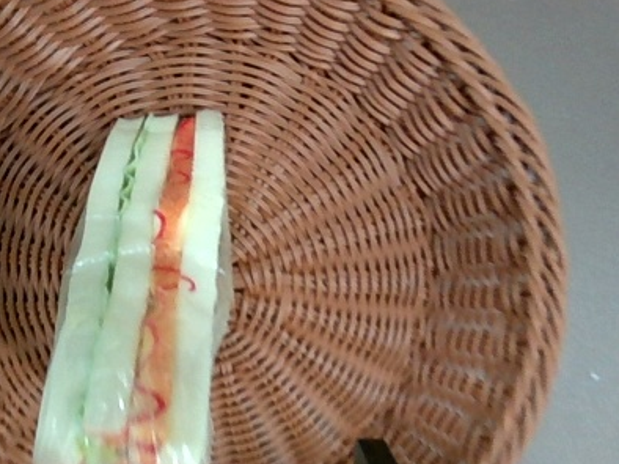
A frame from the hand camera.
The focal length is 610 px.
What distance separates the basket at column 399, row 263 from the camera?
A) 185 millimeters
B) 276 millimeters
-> B) 276 millimeters
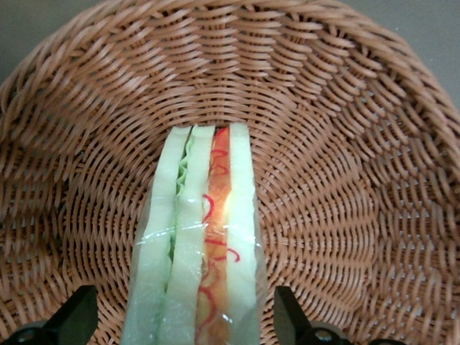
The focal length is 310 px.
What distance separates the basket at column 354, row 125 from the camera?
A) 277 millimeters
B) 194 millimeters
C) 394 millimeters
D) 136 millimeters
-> B) 194 millimeters
